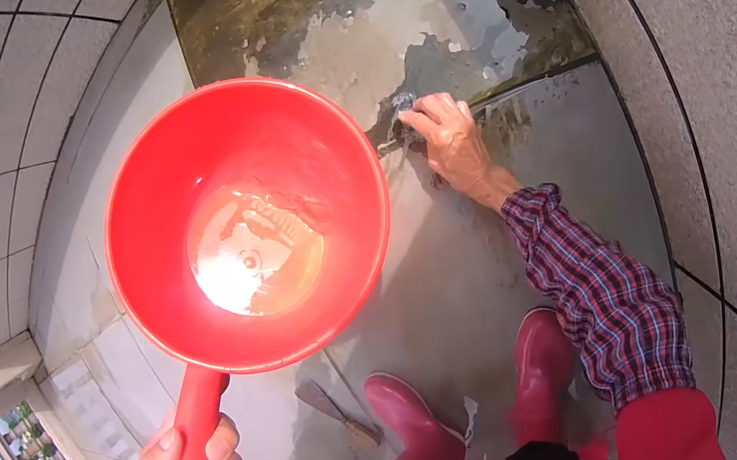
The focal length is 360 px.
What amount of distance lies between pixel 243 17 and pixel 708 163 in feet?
2.138

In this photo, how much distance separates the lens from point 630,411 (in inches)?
6.53

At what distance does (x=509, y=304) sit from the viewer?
0.475m

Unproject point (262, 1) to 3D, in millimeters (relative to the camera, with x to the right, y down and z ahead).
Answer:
(-178, -361, 465)

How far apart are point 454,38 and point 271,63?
0.271 m

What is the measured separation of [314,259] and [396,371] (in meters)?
0.319

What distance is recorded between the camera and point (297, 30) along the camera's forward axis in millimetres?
466

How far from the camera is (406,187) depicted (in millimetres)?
484

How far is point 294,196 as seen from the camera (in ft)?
1.079

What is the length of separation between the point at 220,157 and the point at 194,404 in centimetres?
20.8

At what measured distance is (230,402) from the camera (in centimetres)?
67.3

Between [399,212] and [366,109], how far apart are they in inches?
5.99

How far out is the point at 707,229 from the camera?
259mm

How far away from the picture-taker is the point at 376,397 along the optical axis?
53.9 cm

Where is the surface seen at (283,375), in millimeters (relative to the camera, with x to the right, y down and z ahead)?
(-168, 276, 632)

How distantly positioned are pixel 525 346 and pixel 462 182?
0.846ft

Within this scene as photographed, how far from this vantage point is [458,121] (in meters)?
0.367

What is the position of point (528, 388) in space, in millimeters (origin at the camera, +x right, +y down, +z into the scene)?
(218, 221, 425)
